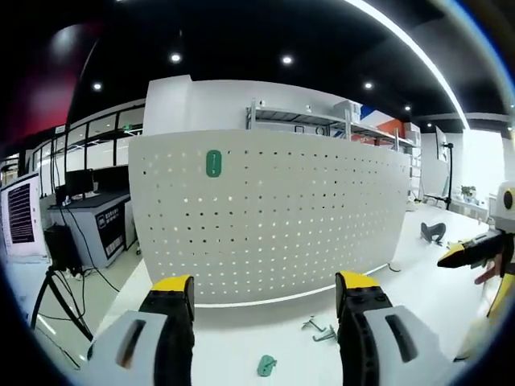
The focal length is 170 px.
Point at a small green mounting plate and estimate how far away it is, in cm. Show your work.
Location: (212, 163)
Edge pixels: (214, 149), (214, 177)
Apparent span = 177 - 149 = 28 px
Real span: about 4.5 cm
Distance = focal length * real span / apparent span = 170 * 4.5 / 28 = 27.3 cm
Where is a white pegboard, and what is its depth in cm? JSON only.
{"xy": [273, 217], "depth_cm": 30.8}
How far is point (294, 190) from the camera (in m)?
0.306
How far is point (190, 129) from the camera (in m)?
2.376
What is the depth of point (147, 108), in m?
1.937
